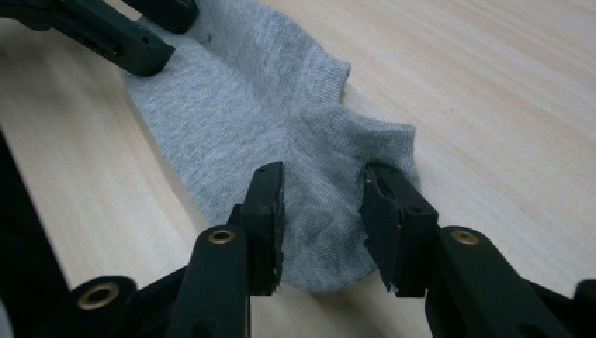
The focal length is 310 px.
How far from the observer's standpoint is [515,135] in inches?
4.86

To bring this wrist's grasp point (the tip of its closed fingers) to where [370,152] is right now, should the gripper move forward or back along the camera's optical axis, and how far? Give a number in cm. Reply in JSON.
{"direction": "back", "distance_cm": 1.8}

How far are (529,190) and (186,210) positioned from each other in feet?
0.440

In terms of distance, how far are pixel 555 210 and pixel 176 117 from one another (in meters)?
0.150

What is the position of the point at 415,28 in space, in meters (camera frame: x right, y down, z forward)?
(0.060, -0.071, 0.154)

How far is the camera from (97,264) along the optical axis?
0.120 m

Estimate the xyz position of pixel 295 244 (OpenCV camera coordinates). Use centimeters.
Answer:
(0.0, 2.3, 9.6)

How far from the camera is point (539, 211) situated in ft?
0.362

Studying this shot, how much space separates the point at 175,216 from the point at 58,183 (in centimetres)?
6.1

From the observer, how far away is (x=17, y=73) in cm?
17.0

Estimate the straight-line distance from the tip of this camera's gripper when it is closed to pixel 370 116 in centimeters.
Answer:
4.5

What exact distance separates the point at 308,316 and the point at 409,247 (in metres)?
0.053

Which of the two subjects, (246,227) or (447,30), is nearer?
(246,227)

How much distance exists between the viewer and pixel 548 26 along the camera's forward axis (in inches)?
5.70

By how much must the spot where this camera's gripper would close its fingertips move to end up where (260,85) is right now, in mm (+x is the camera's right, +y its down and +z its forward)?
(-23, -42, 10)

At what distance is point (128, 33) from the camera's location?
12.4 centimetres

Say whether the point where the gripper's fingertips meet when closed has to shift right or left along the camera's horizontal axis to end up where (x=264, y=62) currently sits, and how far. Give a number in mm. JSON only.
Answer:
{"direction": "left", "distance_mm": 21}

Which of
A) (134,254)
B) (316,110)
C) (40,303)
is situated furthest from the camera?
(40,303)

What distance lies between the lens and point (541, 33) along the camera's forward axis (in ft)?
0.471

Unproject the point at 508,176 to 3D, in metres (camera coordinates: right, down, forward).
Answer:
(0.082, 0.003, 0.117)

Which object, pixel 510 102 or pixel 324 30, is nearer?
pixel 510 102

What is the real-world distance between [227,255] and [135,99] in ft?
0.354

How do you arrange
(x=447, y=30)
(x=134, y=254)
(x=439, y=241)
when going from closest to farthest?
(x=439, y=241) < (x=134, y=254) < (x=447, y=30)

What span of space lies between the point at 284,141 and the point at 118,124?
9.2 cm

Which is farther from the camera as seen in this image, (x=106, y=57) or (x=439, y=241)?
(x=106, y=57)

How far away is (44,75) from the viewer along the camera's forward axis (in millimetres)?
168

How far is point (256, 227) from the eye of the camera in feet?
0.231
